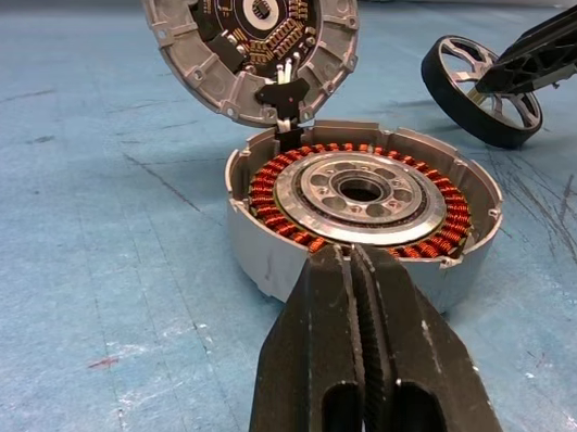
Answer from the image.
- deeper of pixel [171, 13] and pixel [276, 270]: pixel [171, 13]
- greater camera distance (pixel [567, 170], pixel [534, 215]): pixel [567, 170]
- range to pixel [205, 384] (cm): 12.0
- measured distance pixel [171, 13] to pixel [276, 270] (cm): 9.9
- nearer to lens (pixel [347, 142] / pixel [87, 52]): pixel [347, 142]
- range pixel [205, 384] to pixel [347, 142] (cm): 11.7
